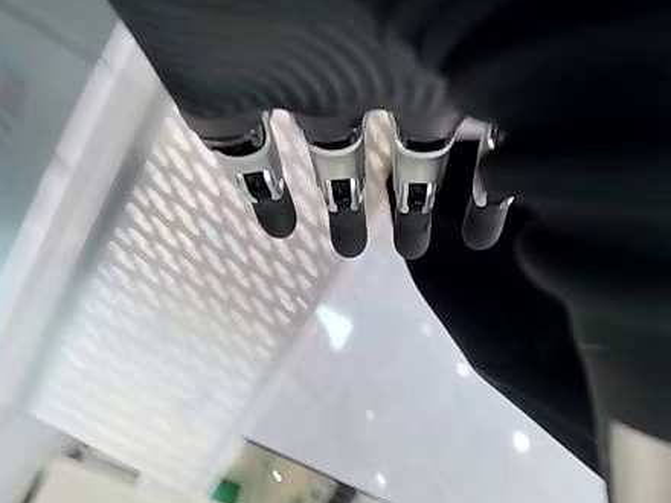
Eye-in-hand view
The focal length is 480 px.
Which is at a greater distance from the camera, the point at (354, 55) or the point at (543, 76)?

the point at (354, 55)

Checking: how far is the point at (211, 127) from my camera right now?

4.8 in

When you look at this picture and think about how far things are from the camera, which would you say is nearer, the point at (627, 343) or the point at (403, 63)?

the point at (627, 343)

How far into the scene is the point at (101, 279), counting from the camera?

12.6 in

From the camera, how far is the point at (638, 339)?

2.3 in

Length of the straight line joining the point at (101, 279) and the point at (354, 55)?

11.2 in

